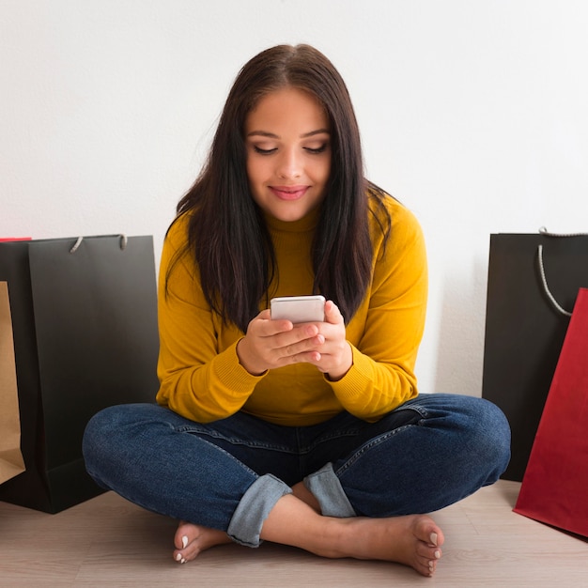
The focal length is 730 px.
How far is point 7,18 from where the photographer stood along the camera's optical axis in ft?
5.03

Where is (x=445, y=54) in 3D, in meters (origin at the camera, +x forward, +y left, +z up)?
(1.57, -0.33, 0.52)

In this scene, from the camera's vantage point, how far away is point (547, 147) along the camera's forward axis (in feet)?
5.22

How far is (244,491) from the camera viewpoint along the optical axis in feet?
3.54

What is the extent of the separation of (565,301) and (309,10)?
0.80 meters

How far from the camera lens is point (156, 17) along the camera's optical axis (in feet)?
5.08

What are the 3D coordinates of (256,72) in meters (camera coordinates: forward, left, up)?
(1.07, 0.05, 0.33)

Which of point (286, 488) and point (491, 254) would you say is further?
point (491, 254)

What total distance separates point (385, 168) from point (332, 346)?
70 cm

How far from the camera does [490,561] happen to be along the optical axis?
1080mm

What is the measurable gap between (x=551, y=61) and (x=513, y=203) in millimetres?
310

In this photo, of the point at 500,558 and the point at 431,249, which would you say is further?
the point at 431,249

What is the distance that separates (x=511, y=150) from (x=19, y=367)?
1.11 metres

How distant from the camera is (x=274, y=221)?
4.02ft

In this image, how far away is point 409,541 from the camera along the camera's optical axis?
1043mm

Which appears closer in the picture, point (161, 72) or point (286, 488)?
point (286, 488)

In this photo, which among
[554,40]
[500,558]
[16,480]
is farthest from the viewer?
[554,40]

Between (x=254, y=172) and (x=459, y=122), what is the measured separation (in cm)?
67

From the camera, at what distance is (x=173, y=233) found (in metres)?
1.24

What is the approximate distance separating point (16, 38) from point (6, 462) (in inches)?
35.0

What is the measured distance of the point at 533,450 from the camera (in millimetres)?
1293

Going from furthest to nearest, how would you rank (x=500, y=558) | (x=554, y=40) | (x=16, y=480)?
(x=554, y=40) > (x=16, y=480) > (x=500, y=558)

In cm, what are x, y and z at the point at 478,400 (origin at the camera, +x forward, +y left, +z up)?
(117, -30, -17)
